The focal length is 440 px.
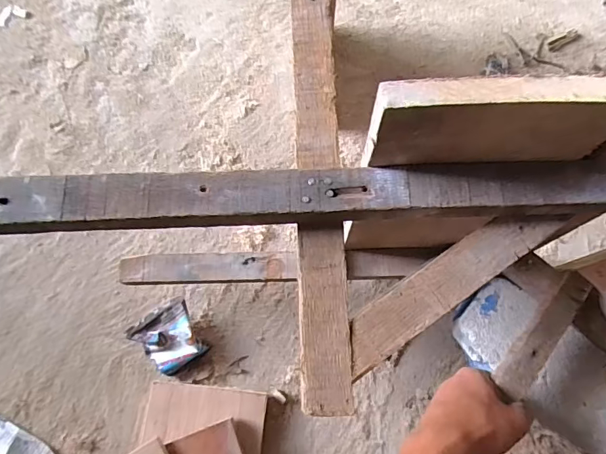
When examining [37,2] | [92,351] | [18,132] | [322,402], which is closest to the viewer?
[322,402]

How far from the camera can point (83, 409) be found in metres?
0.51

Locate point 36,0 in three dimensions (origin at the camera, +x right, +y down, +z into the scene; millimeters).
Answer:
(-387, -330, 669)

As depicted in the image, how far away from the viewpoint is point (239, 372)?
510 mm

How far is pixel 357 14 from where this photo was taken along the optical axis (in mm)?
659

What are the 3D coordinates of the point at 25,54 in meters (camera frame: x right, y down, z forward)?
(-0.388, -0.243, 0.645)

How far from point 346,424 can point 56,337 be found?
348mm

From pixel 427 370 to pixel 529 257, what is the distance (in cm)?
17.6

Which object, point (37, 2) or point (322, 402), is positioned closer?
point (322, 402)

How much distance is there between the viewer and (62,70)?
63.3 cm

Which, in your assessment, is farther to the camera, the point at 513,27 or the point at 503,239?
the point at 513,27

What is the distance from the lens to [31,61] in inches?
25.30

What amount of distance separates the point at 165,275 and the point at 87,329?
0.487 feet

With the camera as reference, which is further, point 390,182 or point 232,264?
point 232,264

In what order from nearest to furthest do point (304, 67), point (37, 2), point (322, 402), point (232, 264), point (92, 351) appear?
1. point (322, 402)
2. point (304, 67)
3. point (232, 264)
4. point (92, 351)
5. point (37, 2)

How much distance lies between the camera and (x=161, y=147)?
1.956 feet

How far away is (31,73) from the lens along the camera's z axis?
637 millimetres

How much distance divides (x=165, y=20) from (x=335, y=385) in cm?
60.8

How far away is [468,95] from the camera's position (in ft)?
0.69

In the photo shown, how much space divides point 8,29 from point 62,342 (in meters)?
0.46

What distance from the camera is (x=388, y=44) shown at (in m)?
0.64

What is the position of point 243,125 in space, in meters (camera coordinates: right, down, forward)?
(-0.080, -0.137, 0.604)

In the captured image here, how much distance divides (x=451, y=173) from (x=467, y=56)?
1.461 feet
